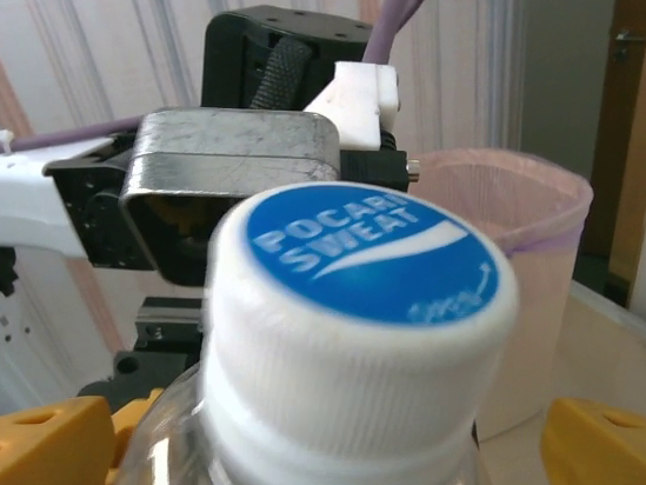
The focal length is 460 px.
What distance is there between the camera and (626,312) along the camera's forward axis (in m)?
0.741

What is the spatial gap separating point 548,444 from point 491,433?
0.538 meters

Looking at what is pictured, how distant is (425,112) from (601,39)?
184.9 centimetres

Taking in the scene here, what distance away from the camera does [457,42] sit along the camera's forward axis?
780mm

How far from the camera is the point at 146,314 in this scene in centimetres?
14.8

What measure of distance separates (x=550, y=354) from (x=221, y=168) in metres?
0.548

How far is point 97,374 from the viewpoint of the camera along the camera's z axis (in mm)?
785

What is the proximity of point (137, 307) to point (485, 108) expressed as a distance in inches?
27.66

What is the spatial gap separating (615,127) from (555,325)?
71.67 inches

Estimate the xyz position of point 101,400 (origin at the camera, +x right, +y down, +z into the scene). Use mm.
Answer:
(-44, 31, 90)

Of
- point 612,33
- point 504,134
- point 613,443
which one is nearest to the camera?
point 613,443

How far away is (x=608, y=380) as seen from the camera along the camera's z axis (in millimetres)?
625

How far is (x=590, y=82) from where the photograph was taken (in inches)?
88.00

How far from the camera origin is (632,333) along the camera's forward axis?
69.9cm

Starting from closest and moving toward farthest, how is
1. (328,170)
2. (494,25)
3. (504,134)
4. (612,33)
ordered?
(328,170) < (494,25) < (504,134) < (612,33)

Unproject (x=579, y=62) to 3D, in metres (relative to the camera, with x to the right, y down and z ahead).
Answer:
(1.251, -0.875, 2.260)

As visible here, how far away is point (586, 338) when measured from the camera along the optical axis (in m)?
0.703

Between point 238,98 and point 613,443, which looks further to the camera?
point 238,98

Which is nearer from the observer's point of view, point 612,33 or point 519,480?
point 519,480

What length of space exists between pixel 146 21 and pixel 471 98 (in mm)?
542

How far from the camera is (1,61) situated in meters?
0.579

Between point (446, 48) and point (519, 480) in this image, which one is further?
point (446, 48)

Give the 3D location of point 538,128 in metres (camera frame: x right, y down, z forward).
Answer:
(1.233, -0.650, 2.654)
